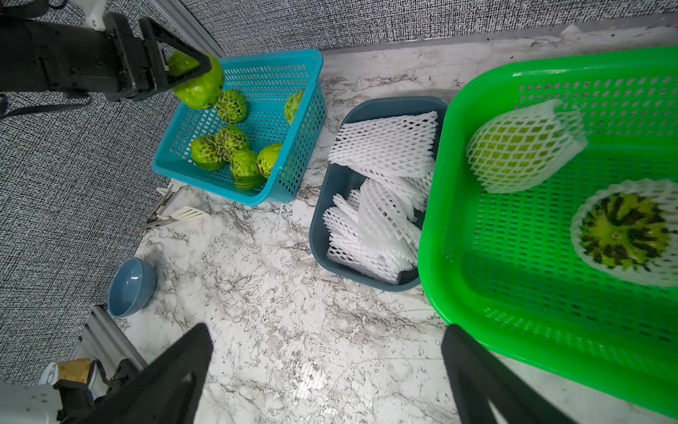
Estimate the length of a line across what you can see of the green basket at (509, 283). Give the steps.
Real size ≈ 26.0 cm
Edge pixels: (548, 59), (548, 370)
Size in pixels = 370 − 59 = 311 px
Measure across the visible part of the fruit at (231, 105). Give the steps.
Real size ≈ 6.9 cm
Edge pixels: (216, 109), (246, 103)
Size in pixels = √((246 − 216)² + (109 − 103)²) = 31 px
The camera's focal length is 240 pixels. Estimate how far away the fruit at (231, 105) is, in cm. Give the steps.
Distance = focal length × real size ÷ size in pixels = 240 × 6.9 ÷ 31 = 53.4 cm
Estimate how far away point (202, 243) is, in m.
0.53
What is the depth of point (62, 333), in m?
0.60
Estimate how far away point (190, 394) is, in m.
0.08
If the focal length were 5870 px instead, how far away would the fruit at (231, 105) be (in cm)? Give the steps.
Distance = focal length × real size ÷ size in pixels = 5870 × 6.9 ÷ 31 = 1306.5 cm
